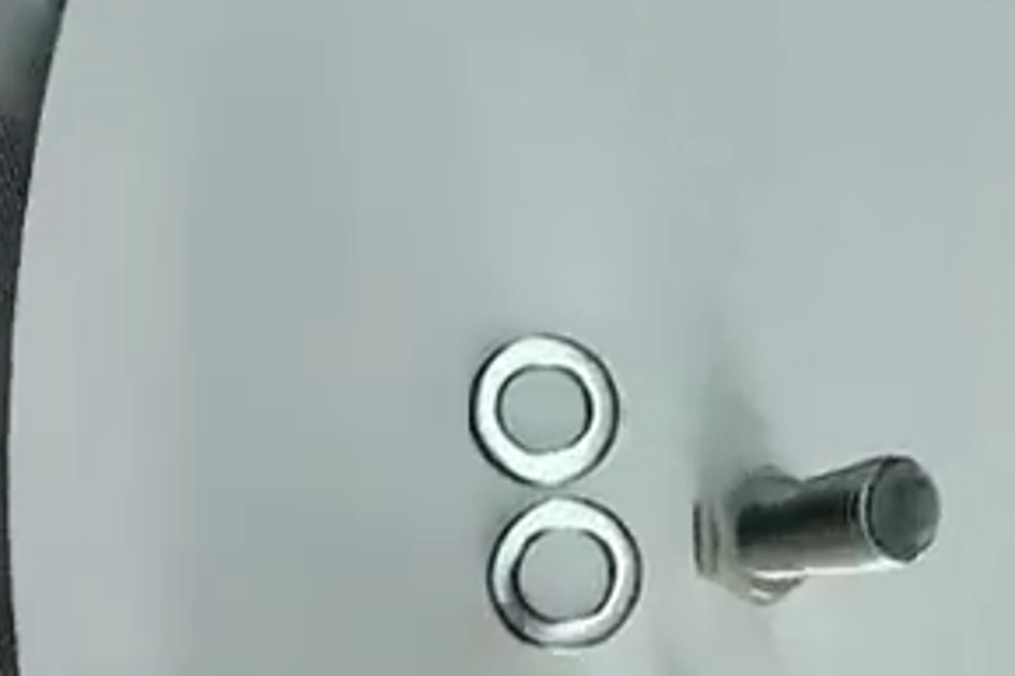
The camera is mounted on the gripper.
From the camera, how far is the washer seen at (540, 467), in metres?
0.174 metres
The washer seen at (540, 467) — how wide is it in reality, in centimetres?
3.6 centimetres
